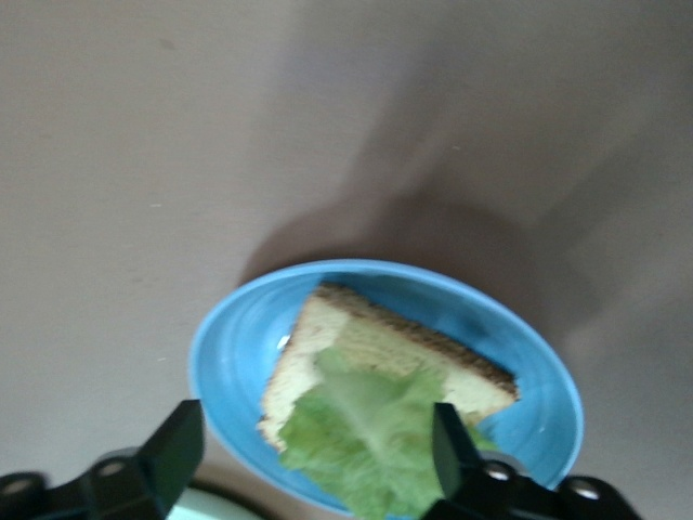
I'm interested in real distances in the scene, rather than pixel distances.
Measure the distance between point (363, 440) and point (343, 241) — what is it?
0.097 metres

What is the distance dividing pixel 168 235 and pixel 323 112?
0.347 ft

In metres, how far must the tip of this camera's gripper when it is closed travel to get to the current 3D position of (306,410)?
0.052

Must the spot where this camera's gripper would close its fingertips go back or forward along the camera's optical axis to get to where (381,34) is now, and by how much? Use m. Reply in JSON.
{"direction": "back", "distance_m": 0.021}

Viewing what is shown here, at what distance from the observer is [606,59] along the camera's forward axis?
0.133 m

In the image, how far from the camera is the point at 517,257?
0.177m

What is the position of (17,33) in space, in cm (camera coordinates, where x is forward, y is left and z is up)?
(17.2, 13.6, 9.4)

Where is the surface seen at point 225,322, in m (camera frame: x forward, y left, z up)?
(0.205, 0.061, -0.030)

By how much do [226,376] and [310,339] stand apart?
0.069 meters

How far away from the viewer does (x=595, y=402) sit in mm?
209

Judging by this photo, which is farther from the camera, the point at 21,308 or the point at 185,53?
the point at 21,308

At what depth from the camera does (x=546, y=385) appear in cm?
18.7

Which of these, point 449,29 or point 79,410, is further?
point 79,410

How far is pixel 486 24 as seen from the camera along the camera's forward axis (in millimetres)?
135

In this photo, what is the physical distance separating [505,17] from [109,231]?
0.673ft

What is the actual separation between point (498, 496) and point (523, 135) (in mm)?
117

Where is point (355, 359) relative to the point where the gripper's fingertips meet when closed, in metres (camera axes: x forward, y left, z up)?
(0.029, -0.014, 0.015)

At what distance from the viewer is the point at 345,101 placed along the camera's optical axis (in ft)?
0.518

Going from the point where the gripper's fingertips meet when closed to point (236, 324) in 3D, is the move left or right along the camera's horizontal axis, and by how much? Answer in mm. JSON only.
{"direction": "left", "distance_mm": 46}

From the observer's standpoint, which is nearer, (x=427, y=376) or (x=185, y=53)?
(x=185, y=53)

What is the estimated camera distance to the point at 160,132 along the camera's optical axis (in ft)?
0.596

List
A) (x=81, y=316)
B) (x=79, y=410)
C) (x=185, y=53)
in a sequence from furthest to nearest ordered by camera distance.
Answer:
(x=79, y=410)
(x=81, y=316)
(x=185, y=53)

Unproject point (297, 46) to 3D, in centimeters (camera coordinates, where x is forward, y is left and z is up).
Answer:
(15.1, 1.9, 7.8)

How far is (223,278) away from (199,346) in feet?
0.118

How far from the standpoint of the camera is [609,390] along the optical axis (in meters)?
0.204

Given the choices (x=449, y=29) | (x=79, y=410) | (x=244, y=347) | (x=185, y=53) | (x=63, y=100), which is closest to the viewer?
(x=449, y=29)

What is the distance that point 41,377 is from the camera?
313 mm
